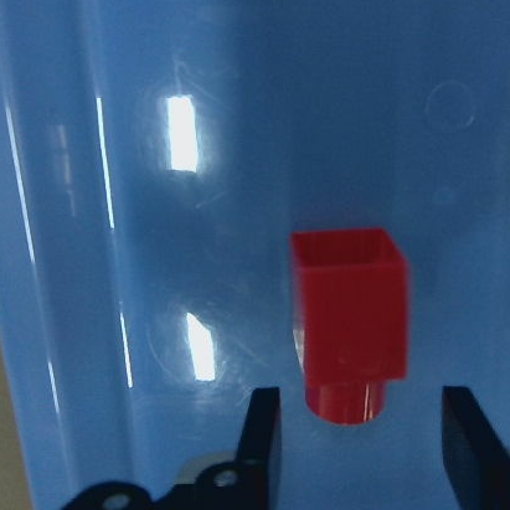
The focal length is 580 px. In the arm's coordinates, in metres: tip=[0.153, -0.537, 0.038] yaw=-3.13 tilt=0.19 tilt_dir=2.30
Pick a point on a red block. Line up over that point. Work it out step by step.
Red block: pixel (346, 324)
Going straight down, the gripper lands at: (337, 351)
Error right in the image ≈ -0.003 m
Error up in the image ≈ 0.027 m
Image right, in the arm's axes = (cos(yaw), sin(yaw)) = (cos(-3.13), sin(-3.13)) = (-1.000, -0.012)
Image up, in the arm's axes = (-sin(yaw), cos(yaw)) = (0.012, -1.000)
Move = error right × image right + error up × image up = -0.003 × (-1.000, -0.012) + 0.027 × (0.012, -1.000) = (0.003, -0.027) m
Goal = tip + move = (0.153, -0.537) + (0.003, -0.027) = (0.156, -0.564) m
Length of the move = √(0.003² + (-0.027)²) = 0.027 m
Already lined up (within 0.02 m)? 0.027 ≥ 0.02, so no
